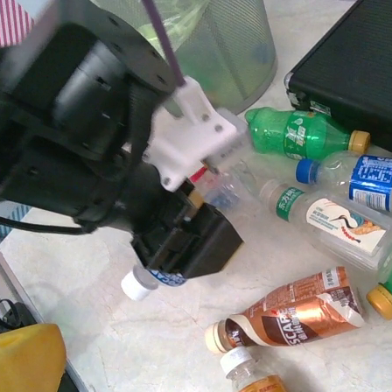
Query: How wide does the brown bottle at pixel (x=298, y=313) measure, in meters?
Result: 0.053m.
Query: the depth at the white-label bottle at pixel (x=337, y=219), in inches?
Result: 13.3in.
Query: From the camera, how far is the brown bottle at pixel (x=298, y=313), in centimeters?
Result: 31.3cm.
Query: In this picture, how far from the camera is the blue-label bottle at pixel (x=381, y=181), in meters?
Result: 0.344m.
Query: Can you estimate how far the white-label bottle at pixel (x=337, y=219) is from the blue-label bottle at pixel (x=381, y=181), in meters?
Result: 0.060m.
